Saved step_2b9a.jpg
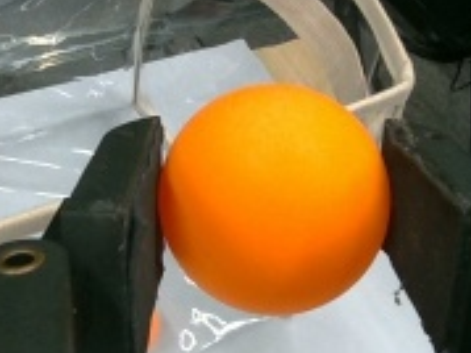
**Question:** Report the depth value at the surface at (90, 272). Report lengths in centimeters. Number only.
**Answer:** 7.2

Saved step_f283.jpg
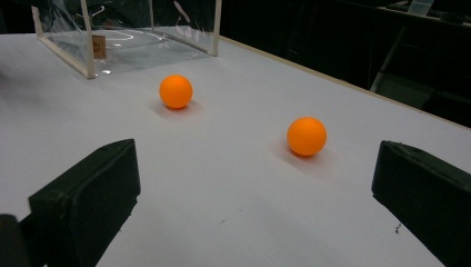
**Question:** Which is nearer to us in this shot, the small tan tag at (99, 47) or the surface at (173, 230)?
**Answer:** surface at (173, 230)

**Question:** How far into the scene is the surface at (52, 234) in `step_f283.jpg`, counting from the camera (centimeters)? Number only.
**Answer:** 5.0

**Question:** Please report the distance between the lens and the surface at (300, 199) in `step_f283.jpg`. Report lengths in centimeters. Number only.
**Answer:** 20.9

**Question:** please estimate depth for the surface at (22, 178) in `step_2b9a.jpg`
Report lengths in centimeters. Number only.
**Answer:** 39.6

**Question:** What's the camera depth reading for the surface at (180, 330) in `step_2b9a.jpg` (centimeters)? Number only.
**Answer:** 36.5

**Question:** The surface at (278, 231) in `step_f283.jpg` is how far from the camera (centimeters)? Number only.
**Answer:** 17.9

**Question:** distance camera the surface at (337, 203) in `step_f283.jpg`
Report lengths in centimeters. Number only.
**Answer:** 21.1

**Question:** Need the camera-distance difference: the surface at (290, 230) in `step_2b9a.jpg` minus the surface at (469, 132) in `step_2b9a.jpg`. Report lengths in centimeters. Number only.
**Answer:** -137.0

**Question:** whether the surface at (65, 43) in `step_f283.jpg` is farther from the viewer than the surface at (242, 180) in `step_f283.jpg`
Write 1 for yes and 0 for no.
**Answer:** 1

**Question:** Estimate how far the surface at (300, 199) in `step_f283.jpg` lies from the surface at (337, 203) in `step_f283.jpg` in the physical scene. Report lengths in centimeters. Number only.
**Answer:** 3.3

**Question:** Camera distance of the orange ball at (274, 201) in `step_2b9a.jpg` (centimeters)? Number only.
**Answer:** 8.3

